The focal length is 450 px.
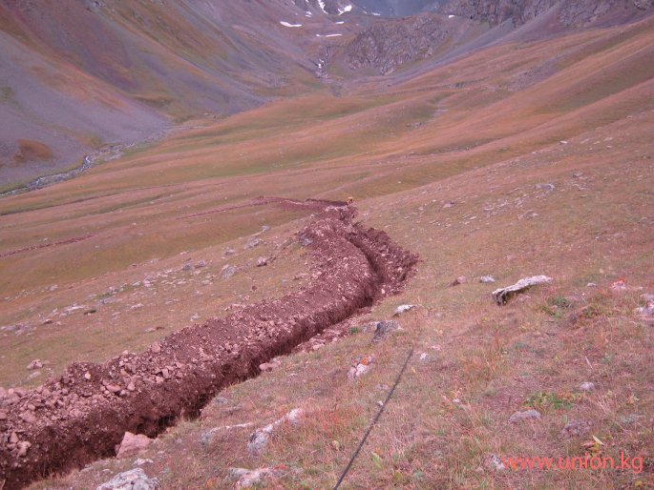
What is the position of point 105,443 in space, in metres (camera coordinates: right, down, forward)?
(-6.95, 6.25, 14.02)

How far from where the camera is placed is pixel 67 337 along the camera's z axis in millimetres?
23687

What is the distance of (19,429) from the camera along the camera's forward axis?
43.1 ft

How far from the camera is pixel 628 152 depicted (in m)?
30.6

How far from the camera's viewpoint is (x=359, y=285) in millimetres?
23674

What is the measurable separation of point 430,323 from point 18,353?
2142 centimetres

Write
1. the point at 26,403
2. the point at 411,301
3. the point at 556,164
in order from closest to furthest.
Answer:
1. the point at 26,403
2. the point at 411,301
3. the point at 556,164

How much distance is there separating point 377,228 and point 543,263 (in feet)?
50.8

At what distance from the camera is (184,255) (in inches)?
1572

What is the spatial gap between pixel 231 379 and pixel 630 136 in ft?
113

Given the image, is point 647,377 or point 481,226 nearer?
point 647,377

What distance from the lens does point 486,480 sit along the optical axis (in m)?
6.32

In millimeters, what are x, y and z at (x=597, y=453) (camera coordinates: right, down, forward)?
(3782, 2921, 6266)

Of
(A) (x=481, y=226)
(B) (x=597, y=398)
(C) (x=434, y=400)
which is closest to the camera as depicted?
(B) (x=597, y=398)

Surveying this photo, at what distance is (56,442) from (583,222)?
75.0 feet

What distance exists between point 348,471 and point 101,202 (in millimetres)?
73632

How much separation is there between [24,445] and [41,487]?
3.17 meters

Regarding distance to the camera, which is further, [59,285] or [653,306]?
[59,285]

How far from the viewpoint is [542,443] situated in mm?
6965

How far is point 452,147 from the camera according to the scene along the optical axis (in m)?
64.0

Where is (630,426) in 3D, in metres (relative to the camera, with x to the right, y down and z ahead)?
(4.46, 2.68, 6.58)

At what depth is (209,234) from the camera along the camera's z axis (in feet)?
154

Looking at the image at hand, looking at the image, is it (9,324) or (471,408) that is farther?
(9,324)
